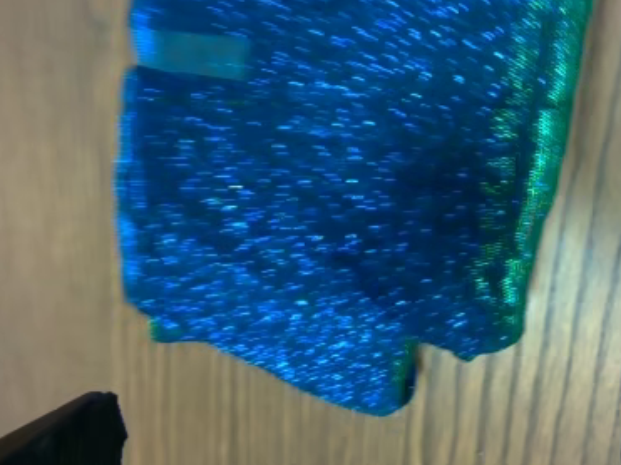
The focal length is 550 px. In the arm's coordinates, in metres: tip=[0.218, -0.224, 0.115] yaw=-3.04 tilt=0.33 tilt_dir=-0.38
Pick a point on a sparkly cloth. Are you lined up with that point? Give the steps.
Sparkly cloth: pixel (350, 86)
Where the gripper would land: (462, 245)
Error right in the image ≈ -0.044 m
Error up in the image ≈ 0.055 m
Image right, in the arm's axes = (cos(yaw), sin(yaw)) = (cos(-3.04), sin(-3.04)) = (-0.995, -0.101)
Image up, in the arm's axes = (-sin(yaw), cos(yaw)) = (0.101, -0.995)
Move = error right × image right + error up × image up = -0.044 × (-0.995, -0.101) + 0.055 × (0.101, -0.995) = (0.049, -0.050) m
Target = tip + move = (0.218, -0.224) + (0.049, -0.050) = (0.267, -0.274) m
Length of the move = √(0.049² + (-0.050)²) = 0.070 m
Lined up (within 0.02 m)? 0.070 ≥ 0.02, so no
